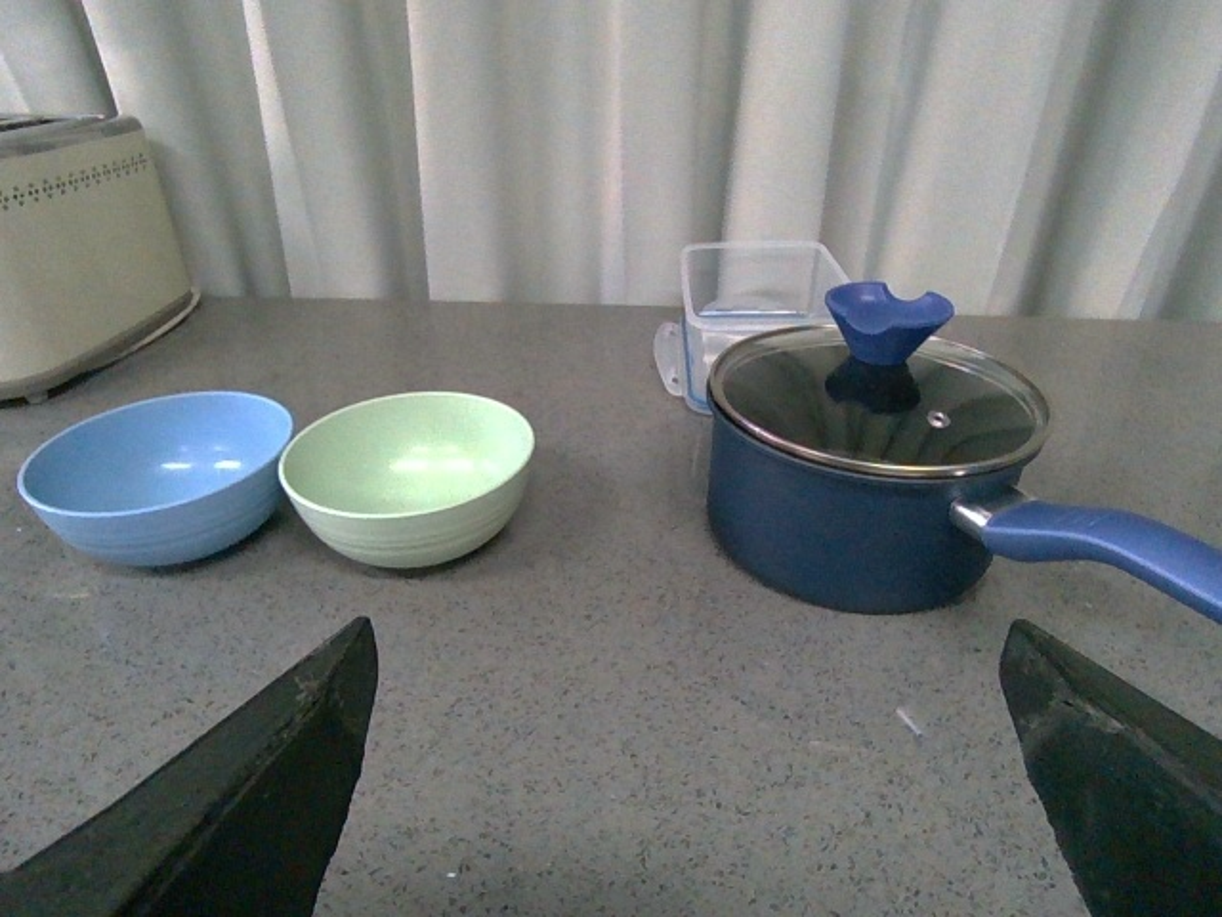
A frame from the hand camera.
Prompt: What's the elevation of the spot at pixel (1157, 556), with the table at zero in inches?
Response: Around 3.7 inches

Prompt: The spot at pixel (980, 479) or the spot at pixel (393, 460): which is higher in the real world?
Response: The spot at pixel (980, 479)

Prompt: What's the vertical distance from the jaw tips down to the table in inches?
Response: Around 7.4 inches

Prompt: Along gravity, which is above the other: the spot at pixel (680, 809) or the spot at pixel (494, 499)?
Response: The spot at pixel (494, 499)

